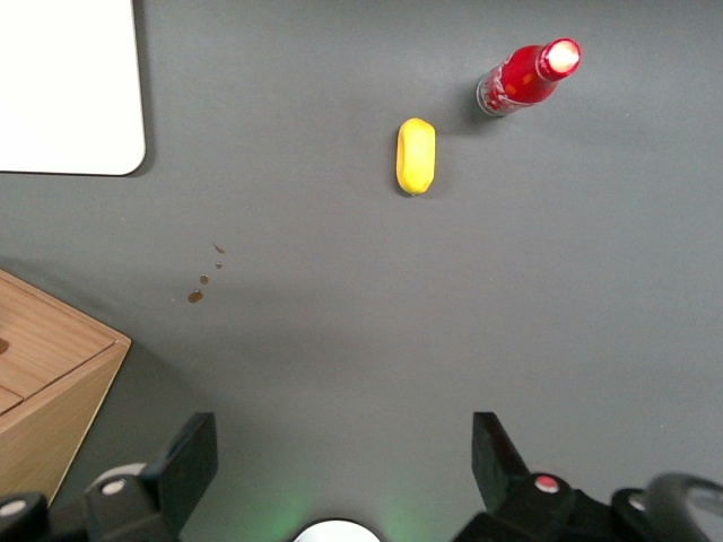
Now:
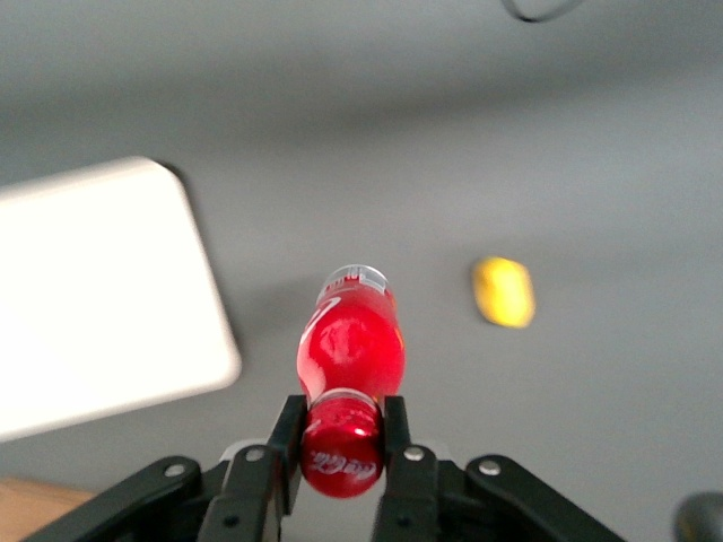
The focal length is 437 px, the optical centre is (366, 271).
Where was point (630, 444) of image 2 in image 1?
[505, 362]
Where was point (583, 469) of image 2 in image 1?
[453, 373]
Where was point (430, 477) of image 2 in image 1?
on the gripper
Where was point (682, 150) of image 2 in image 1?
[626, 70]
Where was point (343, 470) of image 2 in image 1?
moved
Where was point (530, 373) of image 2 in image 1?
[424, 256]
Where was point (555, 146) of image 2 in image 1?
[501, 27]
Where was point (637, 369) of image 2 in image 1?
[530, 286]
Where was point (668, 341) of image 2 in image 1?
[566, 265]
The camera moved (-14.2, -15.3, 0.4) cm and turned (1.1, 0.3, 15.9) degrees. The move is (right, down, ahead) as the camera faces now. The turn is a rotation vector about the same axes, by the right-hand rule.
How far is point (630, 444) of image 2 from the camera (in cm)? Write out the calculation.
Same point in image 1: (505, 362)
Lens distortion: small
Without the rotation = (505, 362) rotated by (-1.1, -0.3, -15.9) degrees = (524, 329)
Shift in y = 329 - 444 = -115 px
Pixels from centre = 329 - 271 = 58 px
Depth = (focal length * move down - pixels from centre * move ahead) / shift = (437 * (-15.3) - 58 * 0.4) / (-115) = (-6686.1 - 23.2) / (-115) = -6709.3 / (-115) = 58.3 cm
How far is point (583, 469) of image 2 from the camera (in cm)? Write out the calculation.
Same point in image 1: (453, 373)
Lens distortion: small
Without the rotation = (453, 373) rotated by (-1.1, -0.3, -15.9) degrees = (477, 354)
Shift in y = 354 - 469 = -115 px
Pixels from centre = 354 - 271 = 83 px
Depth = (focal length * move down - pixels from centre * move ahead) / shift = (437 * (-15.3) - 83 * 0.4) / (-115) = (-6686.1 - 33.2) / (-115) = -6719.3 / (-115) = 58.4 cm
